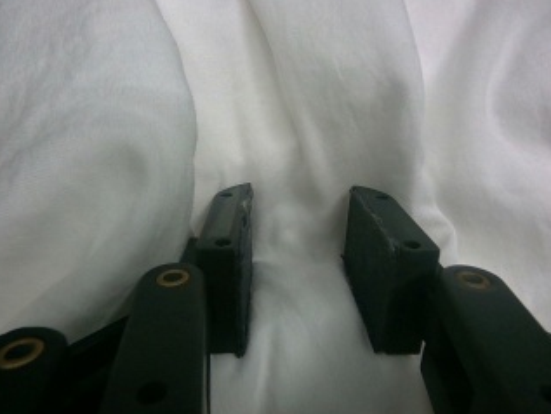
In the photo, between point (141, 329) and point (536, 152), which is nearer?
point (141, 329)

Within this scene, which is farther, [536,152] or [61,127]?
[536,152]

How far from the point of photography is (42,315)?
0.271 feet

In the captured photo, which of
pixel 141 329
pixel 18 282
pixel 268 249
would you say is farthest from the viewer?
pixel 268 249

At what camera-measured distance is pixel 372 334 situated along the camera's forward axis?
0.09 m

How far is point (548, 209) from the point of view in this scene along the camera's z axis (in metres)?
0.12

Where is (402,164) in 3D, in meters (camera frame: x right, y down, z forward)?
(0.036, -0.012, 0.108)

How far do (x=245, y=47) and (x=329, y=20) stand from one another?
3.5 centimetres

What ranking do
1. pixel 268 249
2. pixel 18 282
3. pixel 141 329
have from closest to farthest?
pixel 141 329
pixel 18 282
pixel 268 249

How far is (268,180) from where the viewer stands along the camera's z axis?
12.1cm

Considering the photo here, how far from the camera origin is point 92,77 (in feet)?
0.34

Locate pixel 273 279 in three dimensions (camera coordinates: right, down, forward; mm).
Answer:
(-1, 20, 106)

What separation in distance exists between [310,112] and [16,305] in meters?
0.09

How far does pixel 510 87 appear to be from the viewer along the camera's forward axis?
0.14 meters

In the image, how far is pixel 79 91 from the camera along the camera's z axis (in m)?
0.10

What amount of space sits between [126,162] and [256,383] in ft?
0.21

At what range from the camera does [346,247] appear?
10.7 cm

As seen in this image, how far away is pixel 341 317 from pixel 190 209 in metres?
0.05

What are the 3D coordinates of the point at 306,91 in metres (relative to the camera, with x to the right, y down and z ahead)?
(0.009, -0.035, 0.114)

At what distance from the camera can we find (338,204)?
0.11 m

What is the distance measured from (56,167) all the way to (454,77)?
0.454 feet
